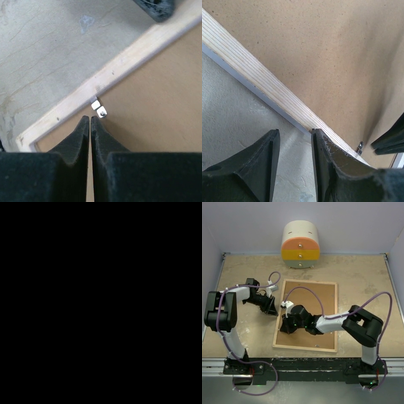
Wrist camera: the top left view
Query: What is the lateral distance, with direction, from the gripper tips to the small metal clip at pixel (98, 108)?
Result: I'd say 7 millimetres right.
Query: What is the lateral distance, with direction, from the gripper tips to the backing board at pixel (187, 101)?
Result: I'd say 66 millimetres right.
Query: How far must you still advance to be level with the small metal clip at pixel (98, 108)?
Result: Approximately 13 millimetres.
